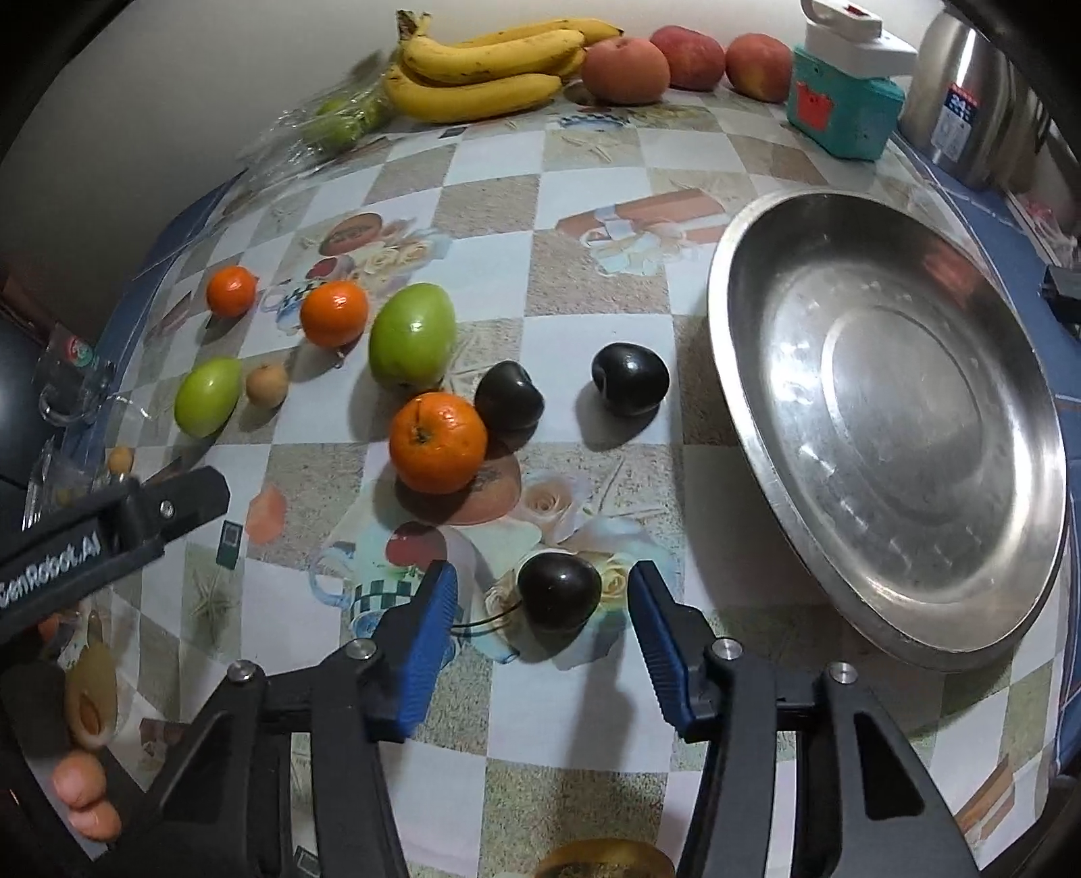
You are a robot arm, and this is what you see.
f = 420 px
Q: Moving the steel bowl at pixel (x=887, y=394) which way, left or right, would make it more off-centre in the picture?
A: right
Q: Would the NumPy slice img[:, img.shape[1] // 2:] include the part of the steel bowl at pixel (x=887, y=394)?
A: yes
